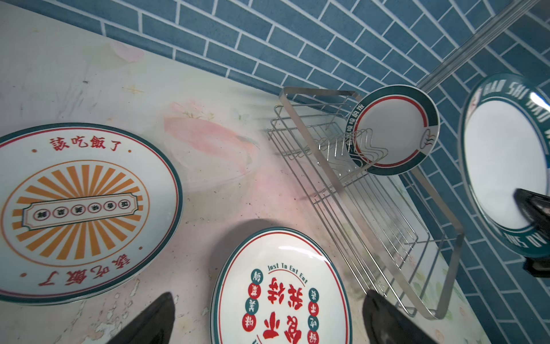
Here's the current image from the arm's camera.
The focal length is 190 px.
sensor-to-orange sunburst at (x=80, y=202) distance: 203 millimetres
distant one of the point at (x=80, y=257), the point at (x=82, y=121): the point at (x=82, y=121)
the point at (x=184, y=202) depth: 285 millimetres
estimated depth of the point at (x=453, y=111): 601 millimetres
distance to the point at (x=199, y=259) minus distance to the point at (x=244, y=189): -85 millimetres
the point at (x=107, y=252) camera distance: 195 millimetres
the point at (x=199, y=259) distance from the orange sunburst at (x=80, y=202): 143 millimetres
